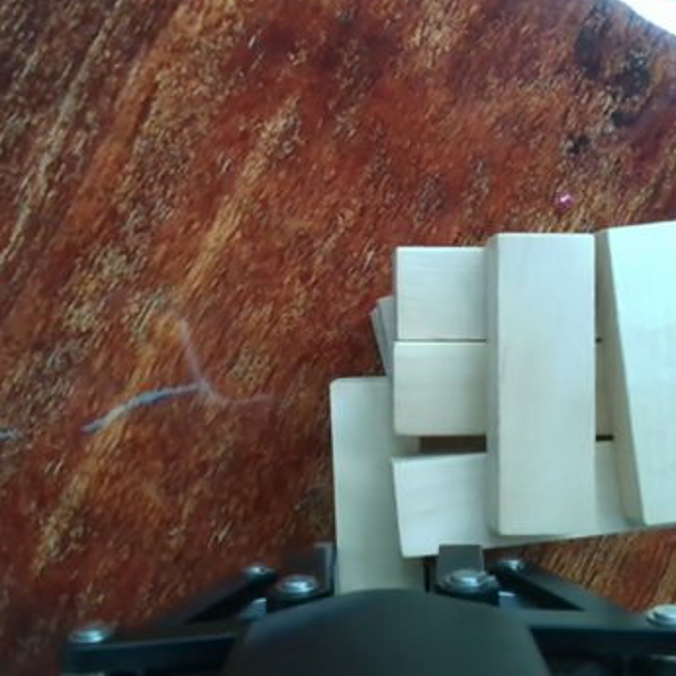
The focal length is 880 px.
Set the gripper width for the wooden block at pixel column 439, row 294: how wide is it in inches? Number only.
1

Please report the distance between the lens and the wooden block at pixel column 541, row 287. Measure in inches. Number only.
9

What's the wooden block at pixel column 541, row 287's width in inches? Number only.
1

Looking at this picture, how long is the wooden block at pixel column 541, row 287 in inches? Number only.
3

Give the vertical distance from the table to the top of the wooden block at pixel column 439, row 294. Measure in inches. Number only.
4

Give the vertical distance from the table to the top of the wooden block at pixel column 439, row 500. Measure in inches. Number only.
4

